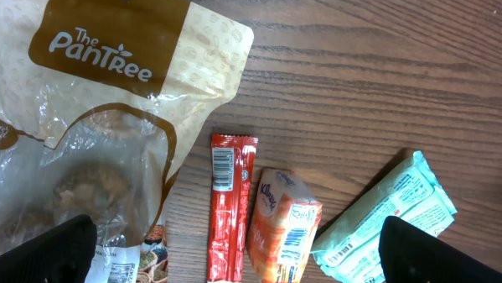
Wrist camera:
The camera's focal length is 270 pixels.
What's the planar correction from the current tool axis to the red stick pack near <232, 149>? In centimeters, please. 0.1 centimeters left, then 2.4 centimeters down
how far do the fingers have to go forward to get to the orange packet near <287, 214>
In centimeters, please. 6.0 centimeters
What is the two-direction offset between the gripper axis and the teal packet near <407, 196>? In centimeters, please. 14.5 centimeters right, then 7.3 centimeters down
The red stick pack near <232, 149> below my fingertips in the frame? No
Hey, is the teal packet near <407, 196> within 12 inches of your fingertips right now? Yes
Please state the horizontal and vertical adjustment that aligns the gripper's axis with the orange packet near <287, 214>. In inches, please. 1.3 inches right, then 1.9 inches down
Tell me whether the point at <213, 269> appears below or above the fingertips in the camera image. Below
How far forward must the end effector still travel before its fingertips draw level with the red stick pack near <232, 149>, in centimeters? 10.1 centimeters
